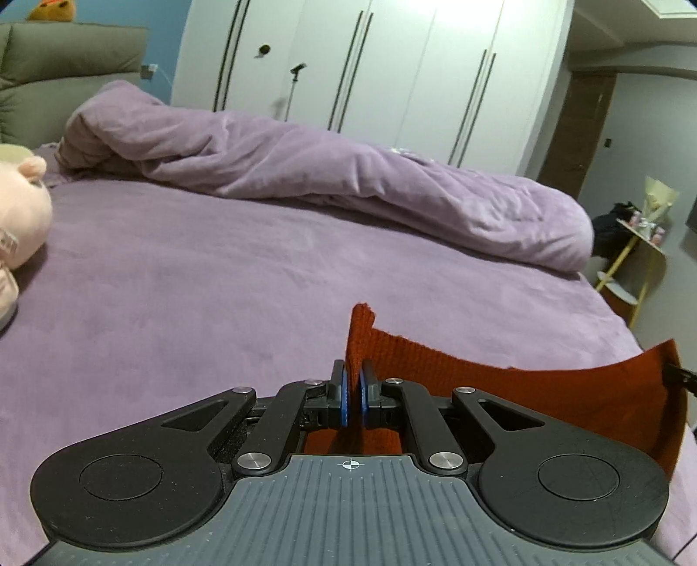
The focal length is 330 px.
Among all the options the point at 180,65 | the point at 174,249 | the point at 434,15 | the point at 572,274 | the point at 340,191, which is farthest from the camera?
the point at 180,65

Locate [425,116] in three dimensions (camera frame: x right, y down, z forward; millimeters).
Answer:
(474, -1051, 1757)

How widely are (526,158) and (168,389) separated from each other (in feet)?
7.43

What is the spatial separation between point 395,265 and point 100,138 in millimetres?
784

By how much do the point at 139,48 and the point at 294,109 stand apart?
1.04 m

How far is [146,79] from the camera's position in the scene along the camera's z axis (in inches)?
53.57

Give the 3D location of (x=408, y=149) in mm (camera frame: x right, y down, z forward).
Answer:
(378, -867, 1883)

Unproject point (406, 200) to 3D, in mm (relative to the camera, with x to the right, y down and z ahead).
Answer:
(132, -203, 718)

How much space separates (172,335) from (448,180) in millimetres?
685

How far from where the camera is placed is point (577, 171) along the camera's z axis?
8.216 feet

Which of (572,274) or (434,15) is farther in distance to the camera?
(434,15)

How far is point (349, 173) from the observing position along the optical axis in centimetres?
70.2

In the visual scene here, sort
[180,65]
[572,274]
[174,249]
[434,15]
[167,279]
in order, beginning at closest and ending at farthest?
[167,279]
[174,249]
[572,274]
[434,15]
[180,65]

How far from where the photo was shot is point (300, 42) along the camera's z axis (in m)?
1.54

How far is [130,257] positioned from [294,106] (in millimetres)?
1725

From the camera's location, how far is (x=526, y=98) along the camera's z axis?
5.204ft

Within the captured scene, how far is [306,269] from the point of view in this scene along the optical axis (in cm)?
51.9

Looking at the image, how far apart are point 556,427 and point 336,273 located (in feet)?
1.55

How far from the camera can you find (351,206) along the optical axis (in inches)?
29.68

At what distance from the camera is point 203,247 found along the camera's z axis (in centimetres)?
49.9

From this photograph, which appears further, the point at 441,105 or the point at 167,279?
the point at 441,105

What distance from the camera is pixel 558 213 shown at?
78.9 cm

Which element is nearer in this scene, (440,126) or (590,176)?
(440,126)
